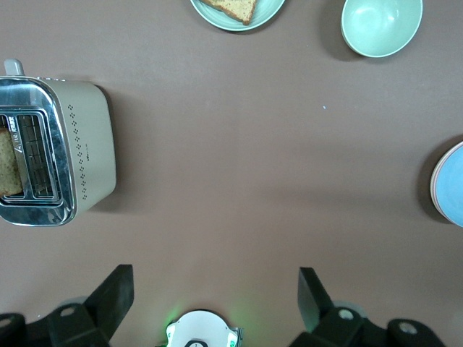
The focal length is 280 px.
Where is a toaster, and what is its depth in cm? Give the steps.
Pixel: (56, 121)
Opposite edges: (57, 79), (57, 225)
Span in the image = 225 - 79 = 146 px
Physical span ≈ 25.3 cm
Depth = focal length × physical span / span in the image = 280 × 25.3 / 146 = 48.5 cm
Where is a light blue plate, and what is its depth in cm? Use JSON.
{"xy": [234, 24], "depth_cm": 53.9}
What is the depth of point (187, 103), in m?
0.59
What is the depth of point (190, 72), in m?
0.57
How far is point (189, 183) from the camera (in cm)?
63.4
